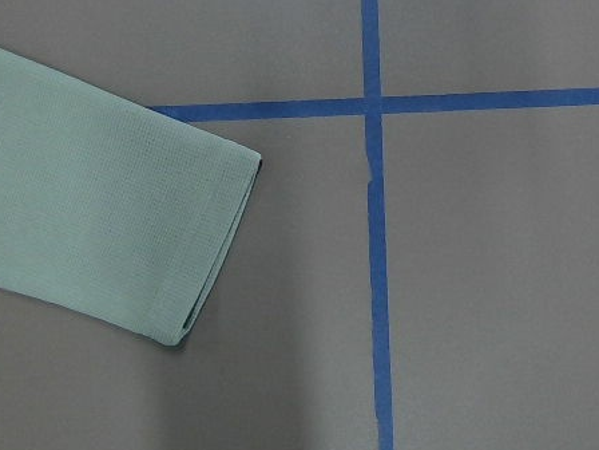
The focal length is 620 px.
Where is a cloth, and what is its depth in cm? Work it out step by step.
Position in the image: (90, 204)
Edges: (22, 292), (102, 91)
Span in pixels = sqrt((102 - 22)**2 + (292 - 91)**2) = 216 px
Real span ~ 12.8 cm
Depth = focal length * real span / span in pixels = 620 * 12.8 / 216 = 36.7 cm
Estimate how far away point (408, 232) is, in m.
0.363
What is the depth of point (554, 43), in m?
0.366
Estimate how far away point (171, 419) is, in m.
0.362
